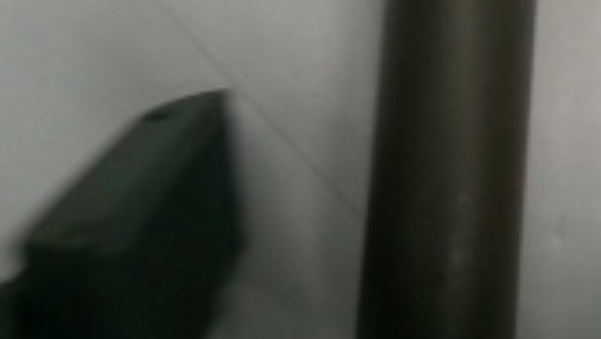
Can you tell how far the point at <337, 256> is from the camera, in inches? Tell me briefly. In this image, the depth of the point at <337, 256> is roughly 4.2 inches.
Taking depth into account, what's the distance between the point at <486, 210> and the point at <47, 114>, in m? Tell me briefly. The straight-line distance between the point at <486, 210> and the point at <47, 114> is 0.063 meters.
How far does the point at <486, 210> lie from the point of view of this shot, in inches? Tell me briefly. The z-distance from the camera to the point at <486, 210> is 3.4 inches.
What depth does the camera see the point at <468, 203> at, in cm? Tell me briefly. The point at <468, 203> lies at roughly 8.8 centimeters from the camera.
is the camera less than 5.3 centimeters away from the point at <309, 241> Nope
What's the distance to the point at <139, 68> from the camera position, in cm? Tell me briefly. Relative to the camera, the point at <139, 68> sits at a depth of 11.1 centimeters.
